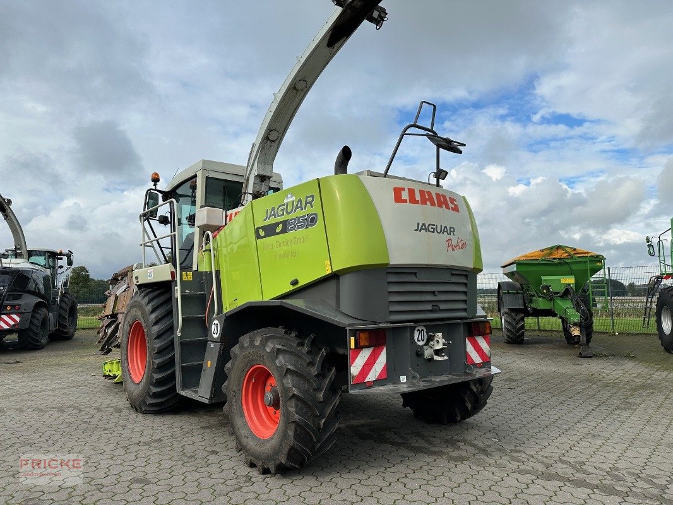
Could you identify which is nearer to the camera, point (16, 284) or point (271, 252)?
point (271, 252)

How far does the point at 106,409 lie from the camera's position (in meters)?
5.88

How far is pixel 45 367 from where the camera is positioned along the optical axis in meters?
9.66

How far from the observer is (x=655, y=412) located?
5590 mm

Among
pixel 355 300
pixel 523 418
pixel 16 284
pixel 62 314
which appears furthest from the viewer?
pixel 62 314

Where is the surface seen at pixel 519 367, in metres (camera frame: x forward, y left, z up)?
(8.94, -3.27, -2.06)

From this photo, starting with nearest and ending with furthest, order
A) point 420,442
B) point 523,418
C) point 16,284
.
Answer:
1. point 420,442
2. point 523,418
3. point 16,284

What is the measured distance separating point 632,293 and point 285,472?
1421cm

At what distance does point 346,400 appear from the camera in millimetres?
6324

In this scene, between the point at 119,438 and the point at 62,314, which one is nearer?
the point at 119,438

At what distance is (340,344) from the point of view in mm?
4016

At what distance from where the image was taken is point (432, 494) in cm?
334

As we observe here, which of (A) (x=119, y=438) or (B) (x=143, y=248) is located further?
(B) (x=143, y=248)

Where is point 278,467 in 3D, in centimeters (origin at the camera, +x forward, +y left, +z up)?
(365, 43, -157)

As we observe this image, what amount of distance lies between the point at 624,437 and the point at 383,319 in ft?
8.94

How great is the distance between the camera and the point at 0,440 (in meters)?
4.70

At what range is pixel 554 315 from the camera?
11.9m

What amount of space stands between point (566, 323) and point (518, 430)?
7.35 metres

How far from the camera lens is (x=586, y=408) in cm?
583

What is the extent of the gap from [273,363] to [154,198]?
3729 millimetres

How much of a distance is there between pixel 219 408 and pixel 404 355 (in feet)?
10.4

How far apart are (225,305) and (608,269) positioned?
44.5 ft

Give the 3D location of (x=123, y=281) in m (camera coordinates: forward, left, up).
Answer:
(9.66, 4.11, -0.57)
